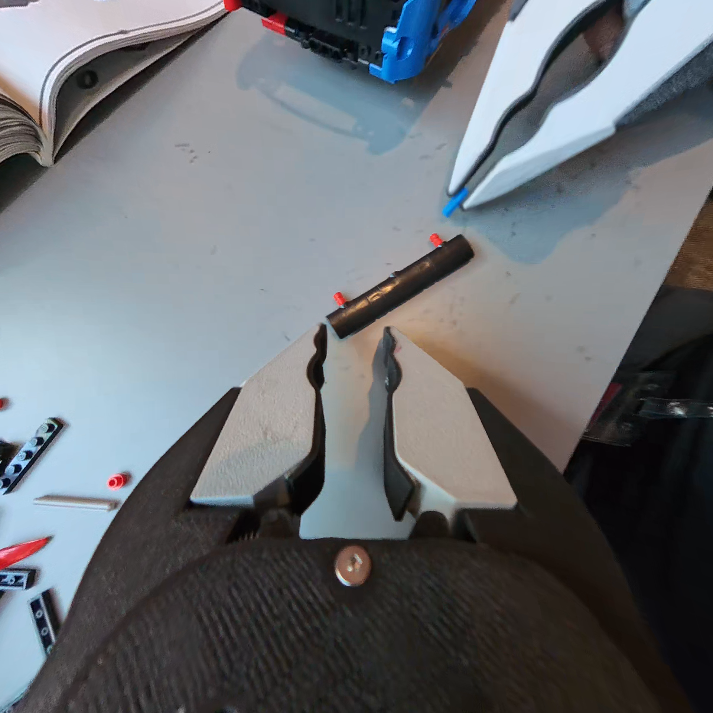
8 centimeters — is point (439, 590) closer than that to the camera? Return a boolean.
True
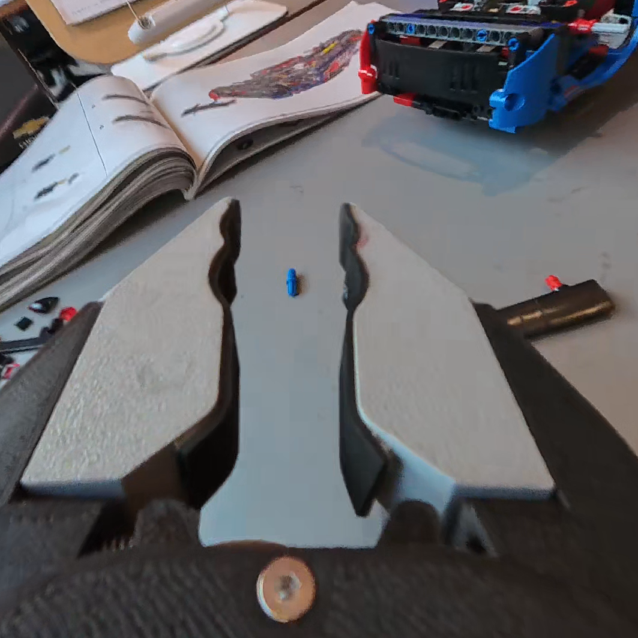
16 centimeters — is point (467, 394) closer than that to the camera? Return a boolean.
True
